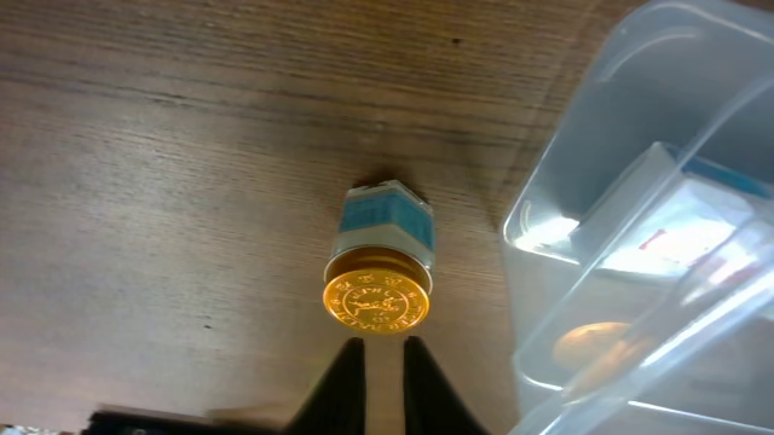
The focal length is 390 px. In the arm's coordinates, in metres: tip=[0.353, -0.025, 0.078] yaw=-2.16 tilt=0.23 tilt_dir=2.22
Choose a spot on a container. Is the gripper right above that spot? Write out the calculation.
Container: at (377, 277)
Where the gripper would land: (402, 167)
Gap right in the picture ≈ -0.005 m
Gap up in the picture ≈ -0.013 m
Picture right, in the arm's axes = (cos(yaw), sin(yaw)) = (cos(-2.16), sin(-2.16)) = (-0.556, -0.831)
Picture up, in the arm's axes = (-sin(yaw), cos(yaw)) = (0.831, -0.556)
Move = gap right · picture right + gap up · picture up = -0.005 · (-0.556, -0.831) + (-0.013) · (0.831, -0.556) = (-0.008, 0.011) m
Goal = tip + move = (0.353, -0.025) + (-0.008, 0.011) = (0.345, -0.014) m
Length of the move = √((-0.008)² + 0.011²) = 0.014 m
Lined up (within 0.02 m)? 0.014 < 0.02, so yes
